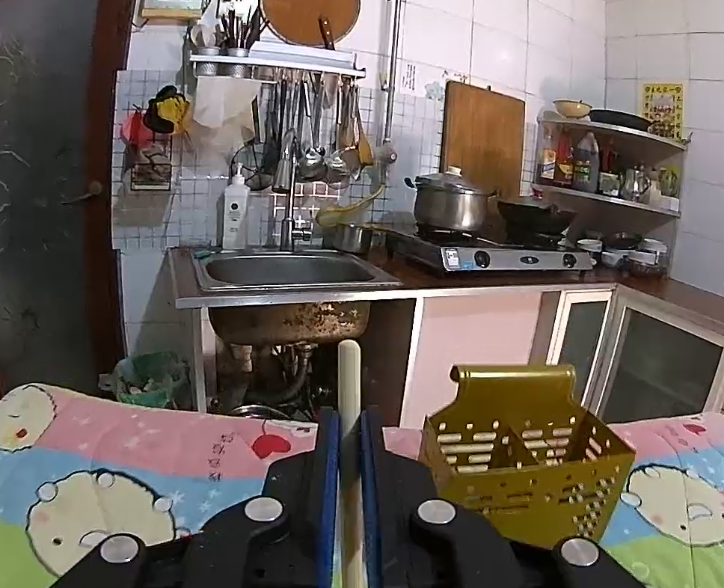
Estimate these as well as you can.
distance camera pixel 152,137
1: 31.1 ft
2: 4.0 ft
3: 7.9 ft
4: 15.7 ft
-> 2
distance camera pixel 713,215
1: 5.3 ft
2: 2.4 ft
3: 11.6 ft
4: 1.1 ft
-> 1
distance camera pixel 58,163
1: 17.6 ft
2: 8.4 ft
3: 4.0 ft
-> 3
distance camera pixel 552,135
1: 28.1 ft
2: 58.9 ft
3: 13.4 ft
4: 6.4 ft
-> 4
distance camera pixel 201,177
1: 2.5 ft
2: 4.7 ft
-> 2
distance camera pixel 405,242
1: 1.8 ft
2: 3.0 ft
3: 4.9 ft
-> 3
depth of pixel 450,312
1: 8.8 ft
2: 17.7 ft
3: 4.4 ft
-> 3
